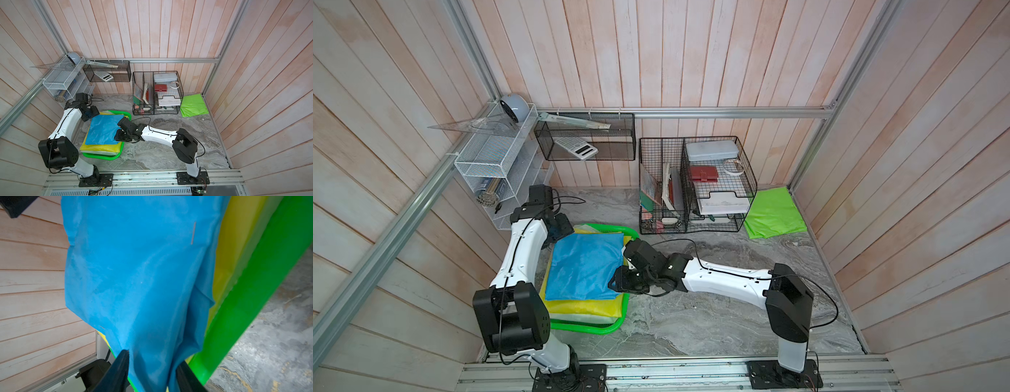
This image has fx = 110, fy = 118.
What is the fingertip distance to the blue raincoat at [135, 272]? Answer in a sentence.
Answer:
From the fingertips, the distance to the blue raincoat at [135, 272] comes to 0.071 m.
